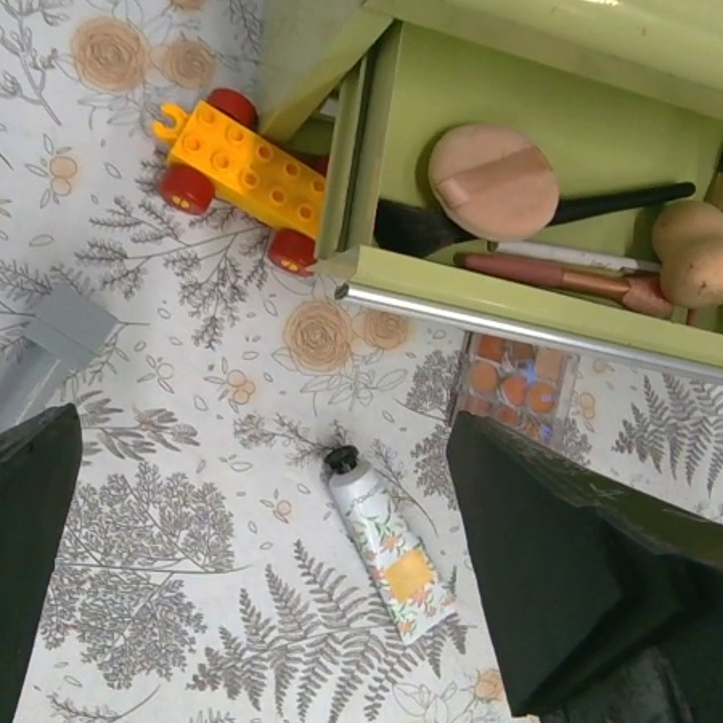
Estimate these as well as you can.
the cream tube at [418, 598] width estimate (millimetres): 28
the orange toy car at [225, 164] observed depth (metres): 0.337
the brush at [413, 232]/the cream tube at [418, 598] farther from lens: cream tube
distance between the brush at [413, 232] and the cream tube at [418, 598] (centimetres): 20.2
